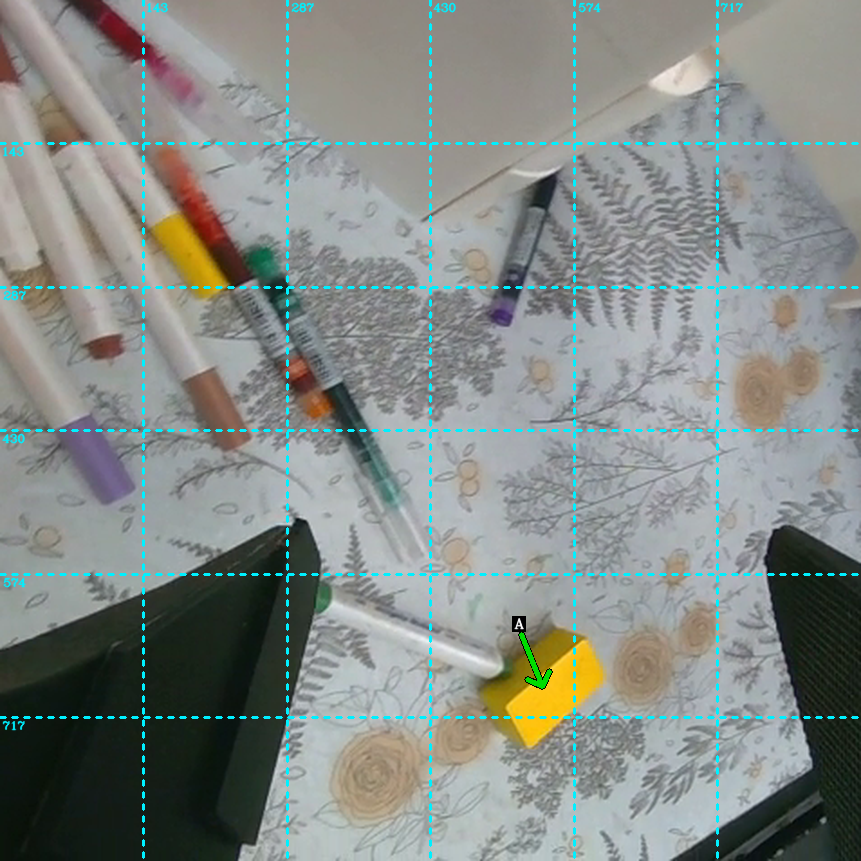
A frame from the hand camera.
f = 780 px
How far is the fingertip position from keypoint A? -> Roughly 21.3 cm.
